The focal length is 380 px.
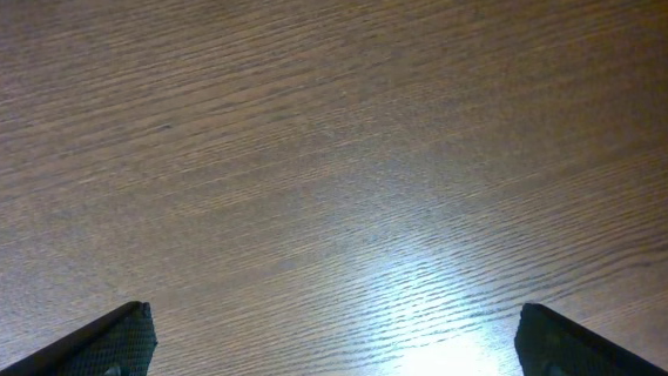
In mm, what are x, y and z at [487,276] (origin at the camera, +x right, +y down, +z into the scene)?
(101, 58, 251)

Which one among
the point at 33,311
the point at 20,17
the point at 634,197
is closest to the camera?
the point at 20,17

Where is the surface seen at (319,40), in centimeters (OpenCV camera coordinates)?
(-0.7, -7.7, 19.8)

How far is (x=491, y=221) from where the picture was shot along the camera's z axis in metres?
0.241

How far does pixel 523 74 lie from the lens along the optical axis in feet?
0.721

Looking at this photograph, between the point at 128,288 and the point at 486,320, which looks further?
the point at 486,320

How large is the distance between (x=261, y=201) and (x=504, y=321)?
18.5 centimetres

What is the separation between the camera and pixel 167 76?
0.191m

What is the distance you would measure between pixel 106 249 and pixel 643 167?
334 mm

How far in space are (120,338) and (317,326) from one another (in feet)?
0.563

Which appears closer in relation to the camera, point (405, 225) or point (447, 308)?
point (405, 225)

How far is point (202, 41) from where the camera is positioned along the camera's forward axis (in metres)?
0.190

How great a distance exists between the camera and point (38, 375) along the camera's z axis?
2.37 inches

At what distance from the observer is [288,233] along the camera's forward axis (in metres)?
0.222

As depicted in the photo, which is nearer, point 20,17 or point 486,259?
point 20,17

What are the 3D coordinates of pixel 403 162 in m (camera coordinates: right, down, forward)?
(0.040, -0.015, 0.222)

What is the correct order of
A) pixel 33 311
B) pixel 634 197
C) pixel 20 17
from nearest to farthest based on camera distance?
pixel 20 17 → pixel 33 311 → pixel 634 197

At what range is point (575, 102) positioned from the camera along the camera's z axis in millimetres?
230

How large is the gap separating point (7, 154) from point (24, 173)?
11 millimetres

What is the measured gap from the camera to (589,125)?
23.5 cm

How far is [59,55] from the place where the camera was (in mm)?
181

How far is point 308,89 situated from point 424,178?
0.279 ft

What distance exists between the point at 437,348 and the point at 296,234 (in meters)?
0.128
